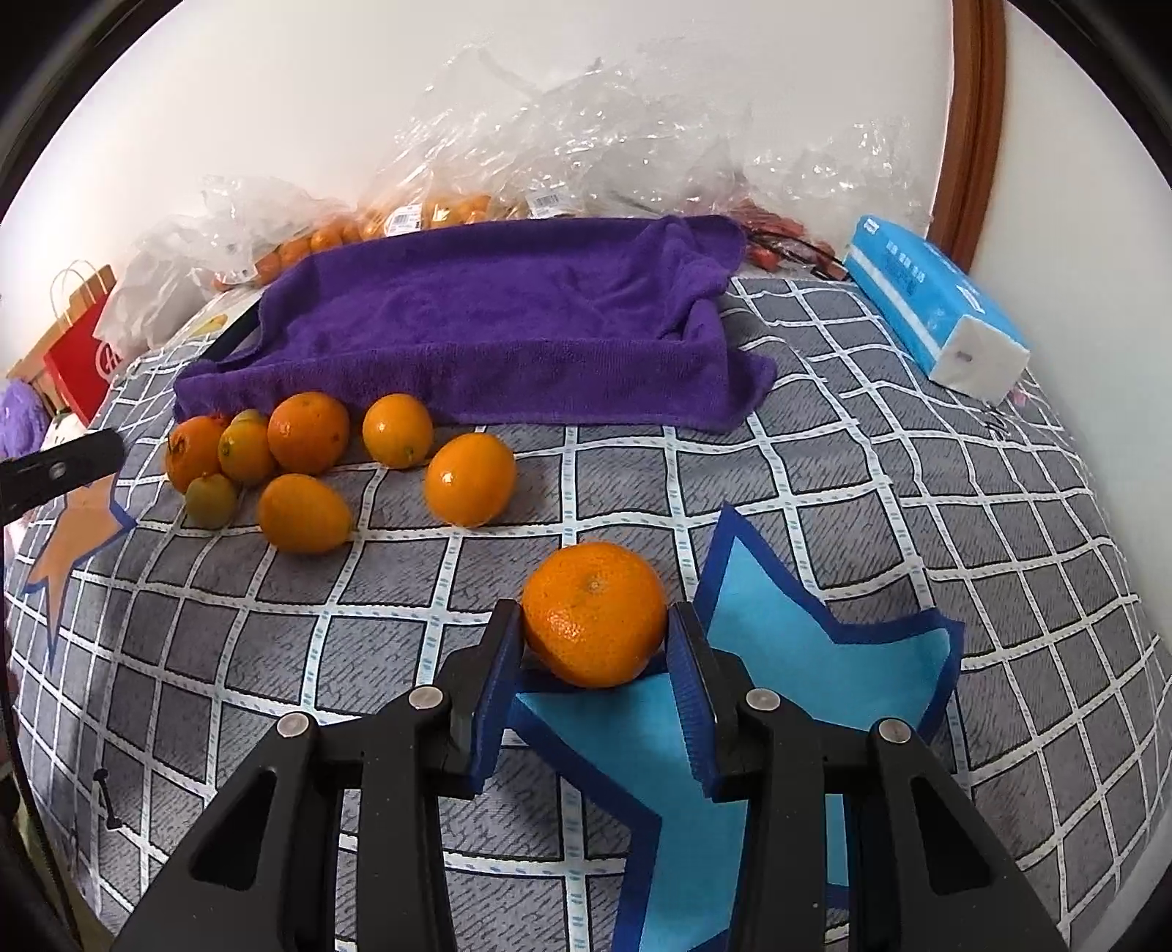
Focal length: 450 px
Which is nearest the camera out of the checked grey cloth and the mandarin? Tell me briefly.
Should be the mandarin.
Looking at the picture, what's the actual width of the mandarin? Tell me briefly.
1.4 inches, roughly.
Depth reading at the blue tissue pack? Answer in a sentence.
I'd estimate 7.7 inches.
